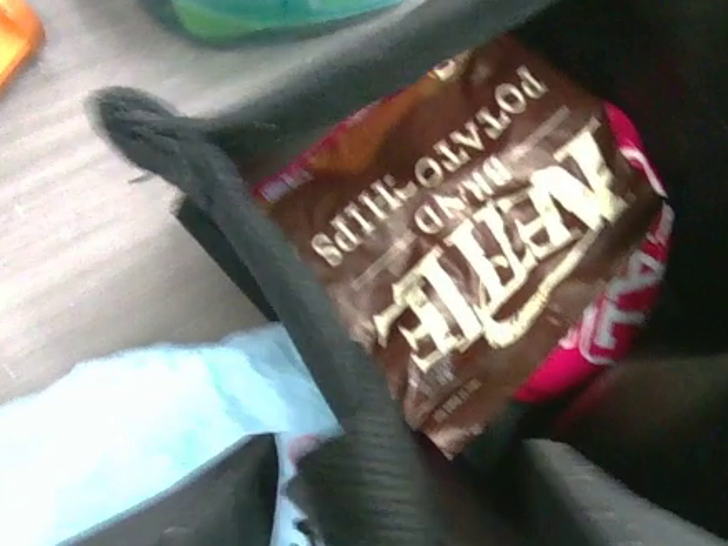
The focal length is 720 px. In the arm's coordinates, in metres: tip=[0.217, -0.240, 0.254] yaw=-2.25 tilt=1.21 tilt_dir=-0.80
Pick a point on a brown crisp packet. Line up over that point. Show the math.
Brown crisp packet: pixel (465, 212)
Spot straight below the gripper: (261, 541)
Gap right in the picture ≈ 0.067 m
Gap up in the picture ≈ 0.136 m
Picture right, in the arm's axes = (cos(yaw), sin(yaw)) = (cos(-2.25), sin(-2.25)) = (-0.628, -0.778)
Picture up, in the arm's axes = (-sin(yaw), cos(yaw)) = (0.778, -0.628)
Move = gap right * picture right + gap up * picture up = 0.067 * (-0.628, -0.778) + 0.136 * (0.778, -0.628) = (0.064, -0.138) m
New position = tip + move = (0.217, -0.240) + (0.064, -0.138) = (0.281, -0.378) m
Length of the move = sqrt(0.064^2 + (-0.138)^2) = 0.152 m
Lined up before the move (within 0.02 m)? 0.152 >= 0.02, so no
